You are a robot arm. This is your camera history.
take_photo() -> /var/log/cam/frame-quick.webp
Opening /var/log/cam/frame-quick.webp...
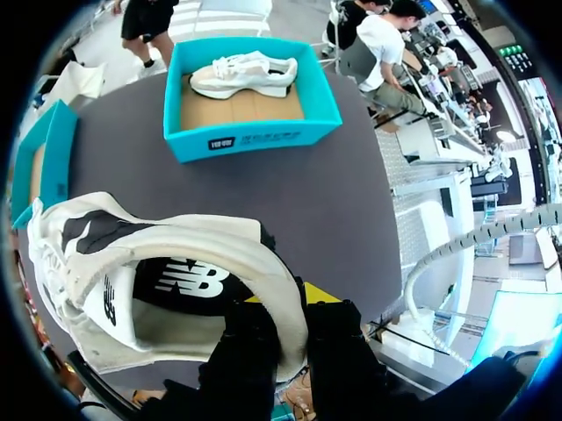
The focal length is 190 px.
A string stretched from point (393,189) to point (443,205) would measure 69 inches.
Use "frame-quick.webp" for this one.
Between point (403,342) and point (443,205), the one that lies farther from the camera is point (443,205).
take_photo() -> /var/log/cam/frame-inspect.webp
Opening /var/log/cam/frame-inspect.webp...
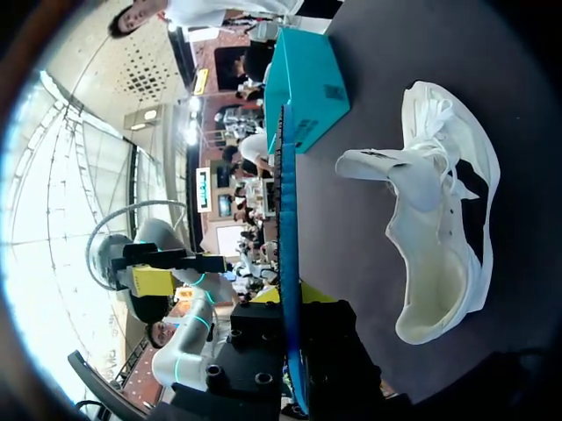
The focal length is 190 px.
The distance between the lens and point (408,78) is 7 inches.
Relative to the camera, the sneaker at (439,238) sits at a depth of 4 inches.
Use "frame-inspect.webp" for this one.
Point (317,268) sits 26 inches from the camera.
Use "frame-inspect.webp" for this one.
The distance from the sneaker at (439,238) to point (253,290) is 159 inches.
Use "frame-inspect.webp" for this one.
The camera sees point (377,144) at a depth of 12 inches.
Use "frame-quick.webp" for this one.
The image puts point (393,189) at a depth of 64 inches.
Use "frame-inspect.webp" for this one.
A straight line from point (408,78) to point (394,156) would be 9 inches long.
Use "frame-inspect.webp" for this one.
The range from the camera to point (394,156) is 4 inches.
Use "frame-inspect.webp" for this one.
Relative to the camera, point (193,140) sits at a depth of 213 inches.
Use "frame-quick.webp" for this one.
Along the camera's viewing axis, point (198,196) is 15 inches out.
